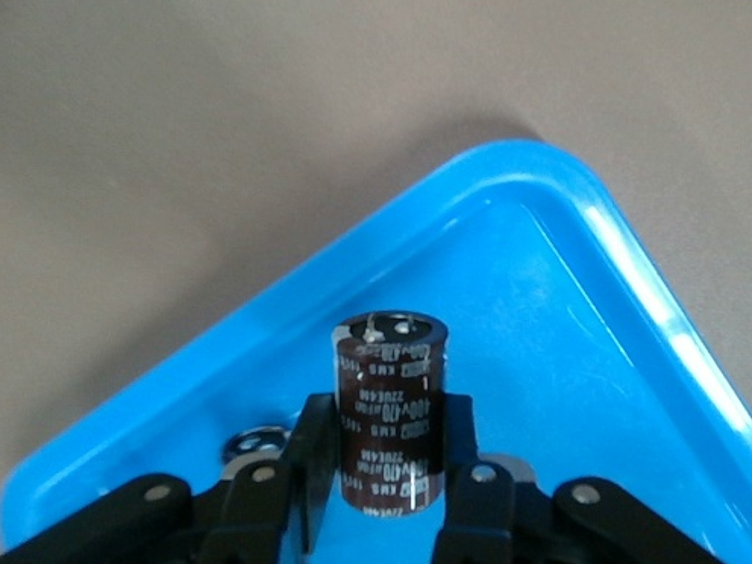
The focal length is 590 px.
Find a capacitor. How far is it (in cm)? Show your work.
Position in the image: (391, 354)
Edges: (389, 311), (389, 516)
Span in the image = 516 - 311 = 205 px
Real span ≈ 5.2 cm
Distance = focal length · real span / span in the image = 590 · 5.2 / 205 = 15.0 cm
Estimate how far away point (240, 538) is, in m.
0.091
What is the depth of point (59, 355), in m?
0.237
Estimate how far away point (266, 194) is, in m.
0.224
